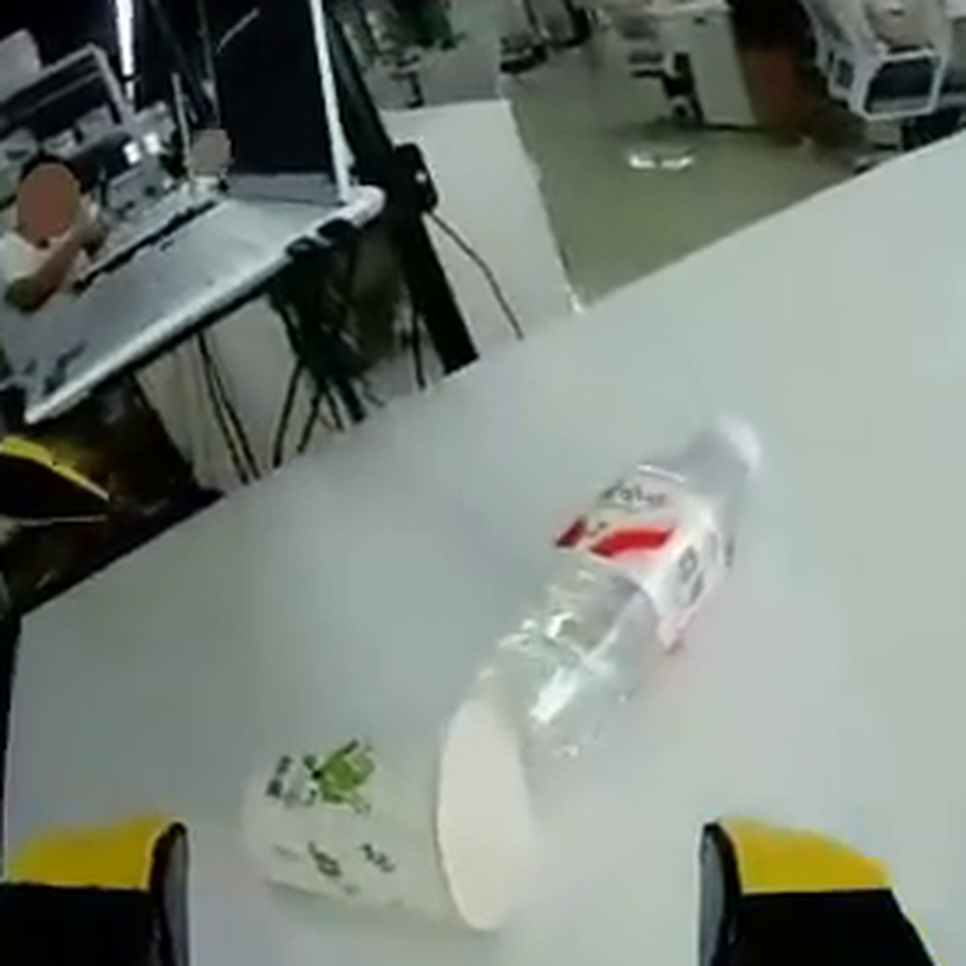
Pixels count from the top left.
Operator: Is pulling the cup at pixel (414, 820) to the right in the photo a way to move it away from the bottle at pixel (649, 547)?
A. yes
B. no
Robot: B
Operator: With zero at the image's left edge, would a horizontal ruler reading at the cup at pixel (414, 820) exceed one at the bottle at pixel (649, 547)?
A. no
B. yes
Robot: A
